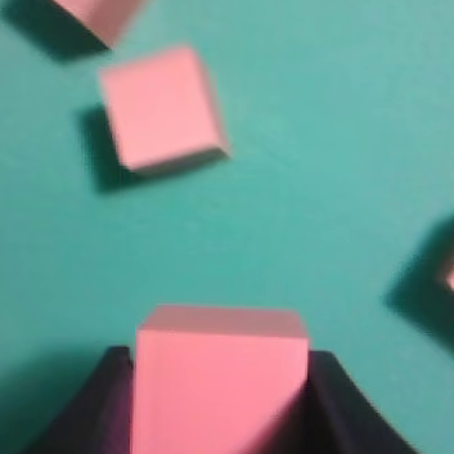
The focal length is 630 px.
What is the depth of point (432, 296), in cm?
20.9
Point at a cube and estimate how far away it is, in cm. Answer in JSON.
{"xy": [221, 372], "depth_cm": 10.6}
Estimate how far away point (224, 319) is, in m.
0.119
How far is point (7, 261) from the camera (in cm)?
23.0
